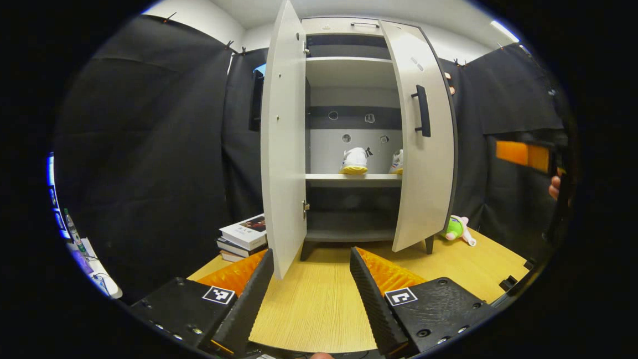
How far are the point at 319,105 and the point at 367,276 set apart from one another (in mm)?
748

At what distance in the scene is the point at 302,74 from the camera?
44.5cm

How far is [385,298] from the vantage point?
7.0 cm

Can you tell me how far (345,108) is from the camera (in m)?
0.697

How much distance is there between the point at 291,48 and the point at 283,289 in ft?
2.381

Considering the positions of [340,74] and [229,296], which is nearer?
[229,296]

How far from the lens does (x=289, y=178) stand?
1.205ft

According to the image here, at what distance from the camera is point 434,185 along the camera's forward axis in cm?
44.9

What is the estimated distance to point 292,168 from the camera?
389mm

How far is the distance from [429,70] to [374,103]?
1.009 feet

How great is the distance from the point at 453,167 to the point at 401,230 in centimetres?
30.5

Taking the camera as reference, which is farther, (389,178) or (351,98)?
(351,98)

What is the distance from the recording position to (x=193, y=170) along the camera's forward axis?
72.3 centimetres

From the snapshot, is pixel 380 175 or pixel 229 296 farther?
pixel 380 175

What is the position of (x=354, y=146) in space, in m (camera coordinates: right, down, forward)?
(0.154, -0.160, 0.734)

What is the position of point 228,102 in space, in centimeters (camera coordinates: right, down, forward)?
(-55.4, -52.8, 87.7)

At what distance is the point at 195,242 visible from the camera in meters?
0.713

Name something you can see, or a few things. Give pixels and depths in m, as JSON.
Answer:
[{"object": "cabinet", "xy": [354, 67], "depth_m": 0.485}]
